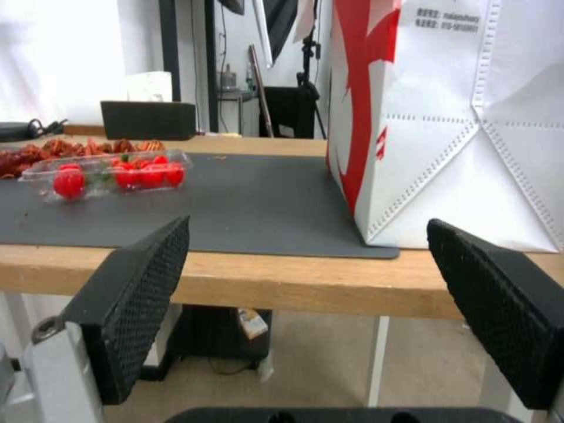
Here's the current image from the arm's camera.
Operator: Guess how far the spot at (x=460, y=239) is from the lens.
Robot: about 9.9cm
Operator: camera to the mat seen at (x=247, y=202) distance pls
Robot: about 37.6cm
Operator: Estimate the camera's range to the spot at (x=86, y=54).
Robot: about 80.0cm
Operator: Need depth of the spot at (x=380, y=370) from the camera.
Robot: about 95.3cm
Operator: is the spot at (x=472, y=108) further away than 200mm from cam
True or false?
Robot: true
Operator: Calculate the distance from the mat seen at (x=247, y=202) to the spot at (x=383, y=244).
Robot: about 18.0cm
